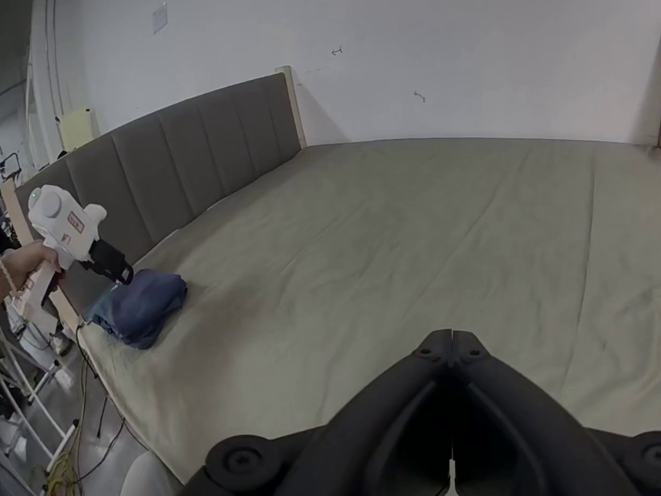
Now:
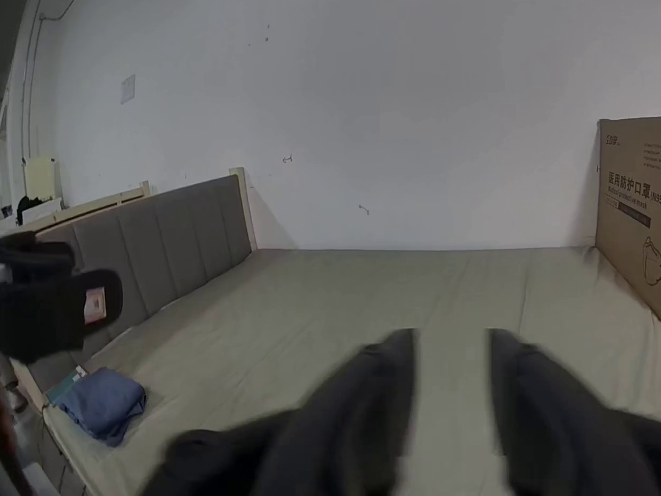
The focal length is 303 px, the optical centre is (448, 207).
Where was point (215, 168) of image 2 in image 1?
[259, 70]
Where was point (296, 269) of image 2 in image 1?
[349, 158]
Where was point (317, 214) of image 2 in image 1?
[370, 104]
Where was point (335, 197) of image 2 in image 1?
[388, 86]
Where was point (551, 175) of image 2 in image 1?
[616, 66]
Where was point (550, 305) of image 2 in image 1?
[620, 189]
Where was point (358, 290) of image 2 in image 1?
[417, 171]
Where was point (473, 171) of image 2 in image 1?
[535, 57]
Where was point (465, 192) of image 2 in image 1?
[526, 78]
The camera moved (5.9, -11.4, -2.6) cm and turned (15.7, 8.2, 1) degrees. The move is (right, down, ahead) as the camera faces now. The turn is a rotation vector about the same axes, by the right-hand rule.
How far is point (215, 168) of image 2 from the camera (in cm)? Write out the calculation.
Match in image 1: (259, 70)
Lens distortion: too large to triangulate
Depth by eye ≈ 117.4 cm
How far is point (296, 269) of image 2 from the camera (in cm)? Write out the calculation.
Match in image 1: (349, 158)
Lens distortion: too large to triangulate
Depth by eye ≈ 100.8 cm
